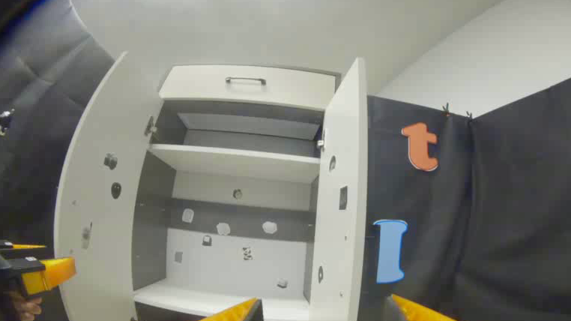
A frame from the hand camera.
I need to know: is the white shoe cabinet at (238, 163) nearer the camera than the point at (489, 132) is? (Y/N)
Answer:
Y
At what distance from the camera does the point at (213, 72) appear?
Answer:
66.7 cm
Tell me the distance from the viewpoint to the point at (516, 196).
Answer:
66.2 cm
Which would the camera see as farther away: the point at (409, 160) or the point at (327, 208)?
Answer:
the point at (409, 160)
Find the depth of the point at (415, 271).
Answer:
83.1 cm
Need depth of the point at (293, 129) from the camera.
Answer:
80.4 cm
